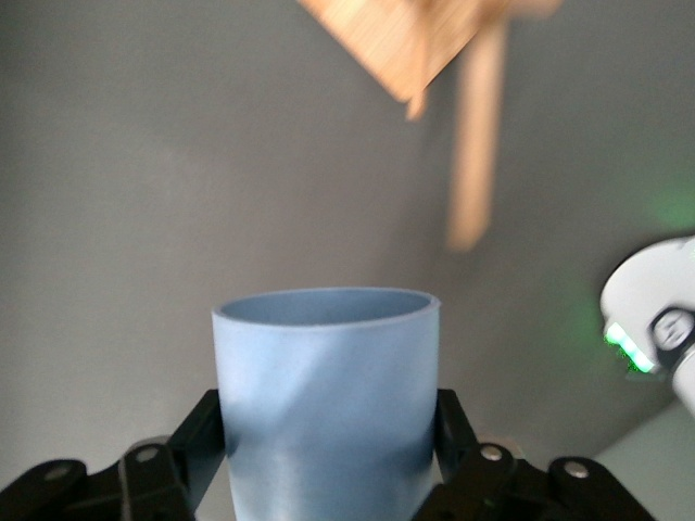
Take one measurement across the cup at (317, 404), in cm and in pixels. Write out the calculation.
Real size: about 6.6 cm
Edge pixels: (220, 404), (434, 404)
Apparent size = 434 - 220 = 214 px
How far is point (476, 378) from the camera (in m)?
0.667
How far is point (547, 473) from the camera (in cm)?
10.6
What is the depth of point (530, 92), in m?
0.433
